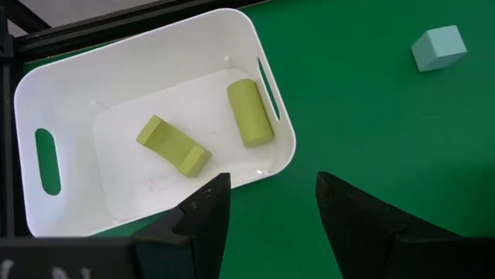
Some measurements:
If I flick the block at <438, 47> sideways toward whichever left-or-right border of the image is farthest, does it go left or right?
left
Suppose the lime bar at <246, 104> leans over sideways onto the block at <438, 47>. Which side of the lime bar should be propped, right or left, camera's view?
right
